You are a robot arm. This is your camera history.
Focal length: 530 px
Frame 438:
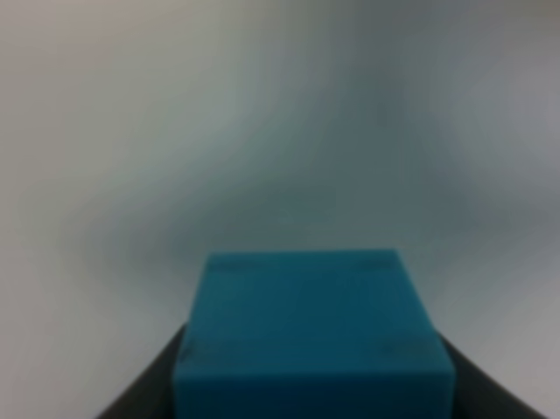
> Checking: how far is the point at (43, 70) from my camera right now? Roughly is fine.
16 cm
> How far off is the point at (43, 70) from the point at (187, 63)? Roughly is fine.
4 cm
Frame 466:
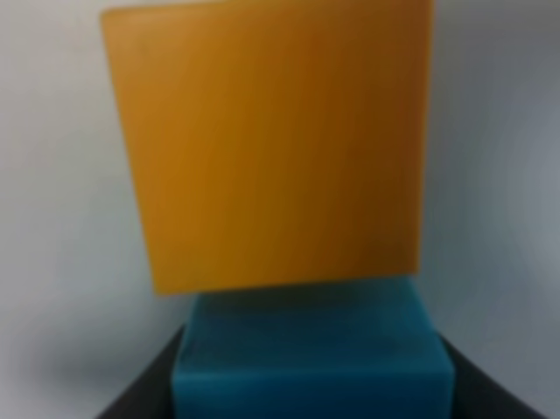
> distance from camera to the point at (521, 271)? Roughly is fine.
15 cm
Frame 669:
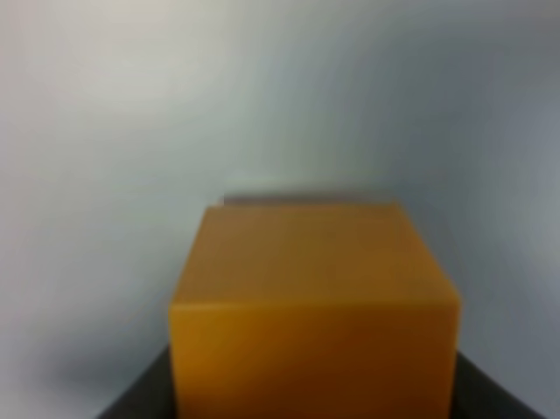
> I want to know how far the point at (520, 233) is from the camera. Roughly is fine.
15 cm
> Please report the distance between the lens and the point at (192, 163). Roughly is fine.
14 cm
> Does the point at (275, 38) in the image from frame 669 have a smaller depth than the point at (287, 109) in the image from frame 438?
Yes
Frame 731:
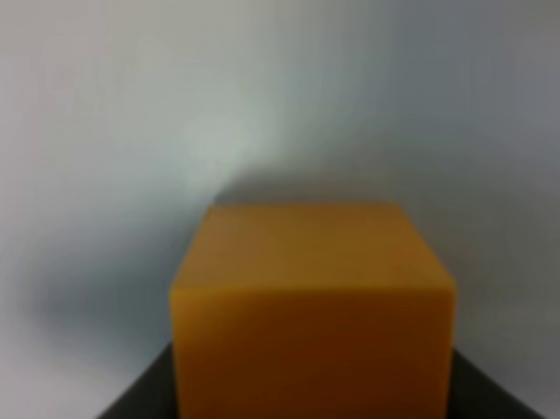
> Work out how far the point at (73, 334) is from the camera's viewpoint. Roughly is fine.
15 cm
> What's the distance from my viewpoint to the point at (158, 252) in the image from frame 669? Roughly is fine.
14 cm
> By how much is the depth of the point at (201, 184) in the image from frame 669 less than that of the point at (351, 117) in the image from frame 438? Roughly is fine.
4 cm
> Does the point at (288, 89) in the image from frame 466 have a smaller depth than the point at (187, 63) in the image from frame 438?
Yes
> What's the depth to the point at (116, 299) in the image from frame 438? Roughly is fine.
21 cm
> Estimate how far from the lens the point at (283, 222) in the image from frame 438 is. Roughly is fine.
20 cm
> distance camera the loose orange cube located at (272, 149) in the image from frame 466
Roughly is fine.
9 cm
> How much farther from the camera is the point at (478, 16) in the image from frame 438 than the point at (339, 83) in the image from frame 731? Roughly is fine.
4 cm
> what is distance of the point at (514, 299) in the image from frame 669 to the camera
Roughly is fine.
16 cm
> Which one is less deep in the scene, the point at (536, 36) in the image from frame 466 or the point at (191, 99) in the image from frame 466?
The point at (191, 99) in the image from frame 466
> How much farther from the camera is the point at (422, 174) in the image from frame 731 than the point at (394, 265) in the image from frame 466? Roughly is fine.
3 cm
